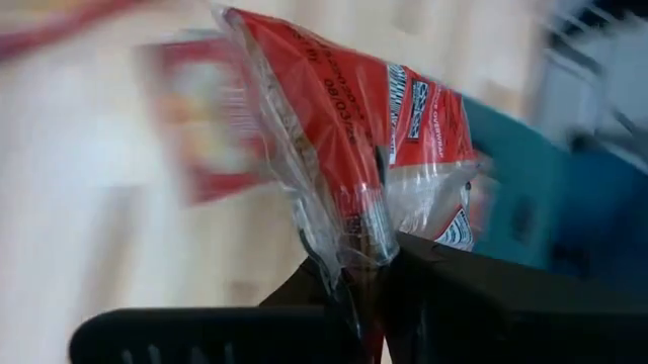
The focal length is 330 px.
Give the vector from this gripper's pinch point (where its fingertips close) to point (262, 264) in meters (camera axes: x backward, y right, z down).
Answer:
(-0.259, -0.082, 0.070)

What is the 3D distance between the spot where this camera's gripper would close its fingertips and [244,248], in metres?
0.28

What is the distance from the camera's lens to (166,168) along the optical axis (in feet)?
1.09

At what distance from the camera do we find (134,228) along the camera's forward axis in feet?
1.05

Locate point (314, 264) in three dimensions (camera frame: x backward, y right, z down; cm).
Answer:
(-7.7, -0.3, 1.8)

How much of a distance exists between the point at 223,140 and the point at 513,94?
0.44 m

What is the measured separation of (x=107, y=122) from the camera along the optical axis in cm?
31.2

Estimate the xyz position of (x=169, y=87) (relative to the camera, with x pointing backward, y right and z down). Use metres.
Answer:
(-0.330, -0.159, -0.100)

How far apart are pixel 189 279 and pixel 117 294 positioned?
0.216 ft

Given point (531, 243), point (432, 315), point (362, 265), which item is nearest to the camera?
point (432, 315)

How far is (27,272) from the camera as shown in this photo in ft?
0.95

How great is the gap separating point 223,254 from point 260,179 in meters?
0.09

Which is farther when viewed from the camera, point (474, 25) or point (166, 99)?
point (474, 25)

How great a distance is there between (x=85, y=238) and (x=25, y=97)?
13.5 centimetres

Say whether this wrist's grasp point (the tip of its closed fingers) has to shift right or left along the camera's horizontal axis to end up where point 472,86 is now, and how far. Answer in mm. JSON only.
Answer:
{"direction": "right", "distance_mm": 201}

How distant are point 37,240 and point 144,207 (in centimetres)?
9.0

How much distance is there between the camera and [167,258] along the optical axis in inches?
13.08

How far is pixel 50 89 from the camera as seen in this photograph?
0.968ft

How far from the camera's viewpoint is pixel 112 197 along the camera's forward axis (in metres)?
0.31

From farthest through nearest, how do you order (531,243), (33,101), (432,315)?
(531,243), (33,101), (432,315)

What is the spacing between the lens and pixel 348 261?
3.05 inches

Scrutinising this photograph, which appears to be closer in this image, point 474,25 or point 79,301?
point 79,301

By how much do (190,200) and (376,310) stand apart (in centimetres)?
30.2

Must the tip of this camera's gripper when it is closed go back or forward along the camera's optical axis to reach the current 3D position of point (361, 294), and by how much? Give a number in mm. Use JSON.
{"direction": "back", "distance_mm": 30}

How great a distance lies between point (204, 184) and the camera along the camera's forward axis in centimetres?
34.1

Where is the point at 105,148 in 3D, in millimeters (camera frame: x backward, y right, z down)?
(-311, -212, -36)
